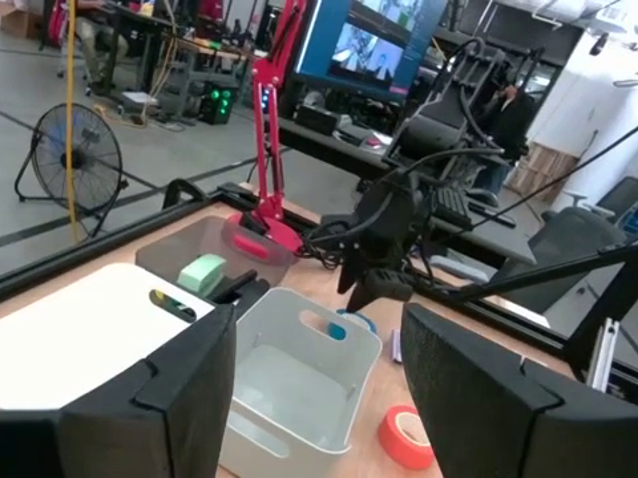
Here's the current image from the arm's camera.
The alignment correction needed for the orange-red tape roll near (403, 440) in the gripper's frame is 117 mm to the right and 277 mm down.
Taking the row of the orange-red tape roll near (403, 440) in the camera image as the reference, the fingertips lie above it.
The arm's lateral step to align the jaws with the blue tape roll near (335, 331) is 62 mm to the right.
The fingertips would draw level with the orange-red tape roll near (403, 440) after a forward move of 241 mm.
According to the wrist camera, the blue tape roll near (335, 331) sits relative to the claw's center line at 229 mm down.
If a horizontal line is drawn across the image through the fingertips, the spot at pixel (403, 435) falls below it.
